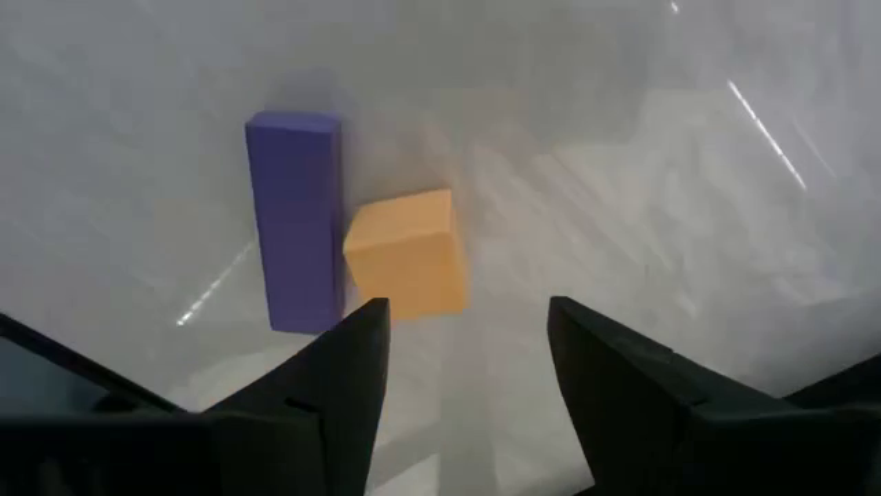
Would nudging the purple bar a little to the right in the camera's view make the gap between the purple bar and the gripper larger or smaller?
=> smaller
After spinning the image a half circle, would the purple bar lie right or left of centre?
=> right
